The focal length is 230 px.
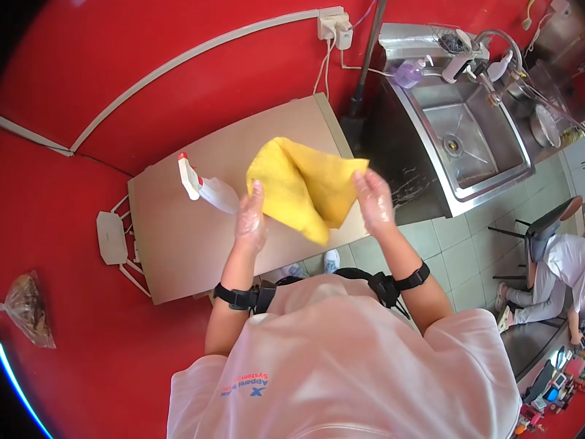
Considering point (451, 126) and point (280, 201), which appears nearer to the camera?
point (280, 201)

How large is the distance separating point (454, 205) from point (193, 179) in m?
0.708

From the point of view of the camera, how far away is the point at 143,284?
2.183 ft

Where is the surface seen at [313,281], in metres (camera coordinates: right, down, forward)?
(0.048, 0.143, 0.506)

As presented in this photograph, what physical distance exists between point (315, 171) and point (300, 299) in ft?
0.837

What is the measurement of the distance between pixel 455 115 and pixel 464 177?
31.6 cm

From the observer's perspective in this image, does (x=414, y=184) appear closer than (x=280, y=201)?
No

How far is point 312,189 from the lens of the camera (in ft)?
1.462

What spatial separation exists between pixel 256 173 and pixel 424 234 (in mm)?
1295

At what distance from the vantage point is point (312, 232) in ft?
1.357

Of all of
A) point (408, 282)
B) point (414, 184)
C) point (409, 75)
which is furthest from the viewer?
point (414, 184)

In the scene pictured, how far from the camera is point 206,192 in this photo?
45.4 centimetres

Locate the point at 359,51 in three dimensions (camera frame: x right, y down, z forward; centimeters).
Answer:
(21.4, -57.5, 58.5)

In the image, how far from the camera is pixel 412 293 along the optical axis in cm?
33.9

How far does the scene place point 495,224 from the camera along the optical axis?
120.3 centimetres

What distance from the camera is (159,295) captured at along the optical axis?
0.637 metres

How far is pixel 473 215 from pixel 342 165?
4.850 ft

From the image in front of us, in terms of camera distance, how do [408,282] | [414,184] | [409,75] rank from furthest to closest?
[414,184]
[409,75]
[408,282]

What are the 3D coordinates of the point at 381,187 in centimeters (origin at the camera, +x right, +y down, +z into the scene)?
(14.1, -5.1, 33.7)

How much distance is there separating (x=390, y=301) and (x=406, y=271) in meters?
0.068

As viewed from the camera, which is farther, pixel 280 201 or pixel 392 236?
pixel 280 201

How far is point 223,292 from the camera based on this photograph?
1.154 feet

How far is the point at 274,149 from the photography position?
1.196ft
